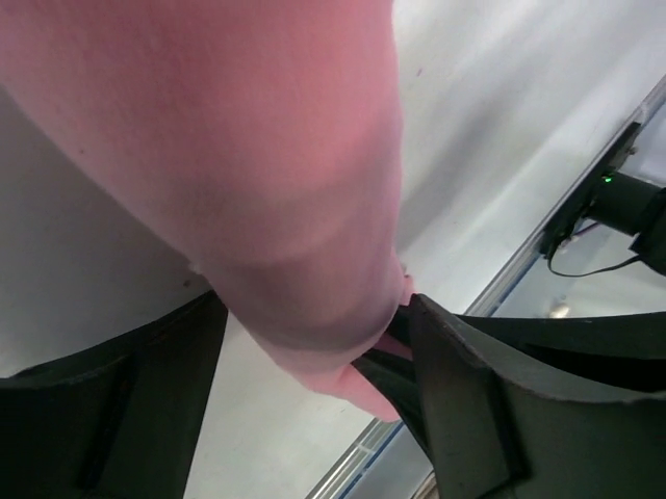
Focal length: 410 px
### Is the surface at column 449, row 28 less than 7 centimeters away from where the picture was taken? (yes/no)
no

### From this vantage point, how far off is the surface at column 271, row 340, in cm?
13.1

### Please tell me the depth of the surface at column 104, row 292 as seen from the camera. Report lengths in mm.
115

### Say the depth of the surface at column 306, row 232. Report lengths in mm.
95

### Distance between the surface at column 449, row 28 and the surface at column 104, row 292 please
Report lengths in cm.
15.9

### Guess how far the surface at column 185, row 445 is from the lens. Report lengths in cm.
11.1

